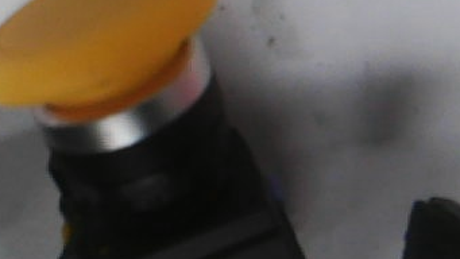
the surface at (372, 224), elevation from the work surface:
0.0 centimetres.
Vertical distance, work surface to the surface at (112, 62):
2.5 centimetres.
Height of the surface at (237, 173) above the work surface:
1.6 centimetres.
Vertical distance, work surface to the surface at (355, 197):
0.0 centimetres.
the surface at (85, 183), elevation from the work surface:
2.3 centimetres.
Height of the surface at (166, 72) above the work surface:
2.2 centimetres.
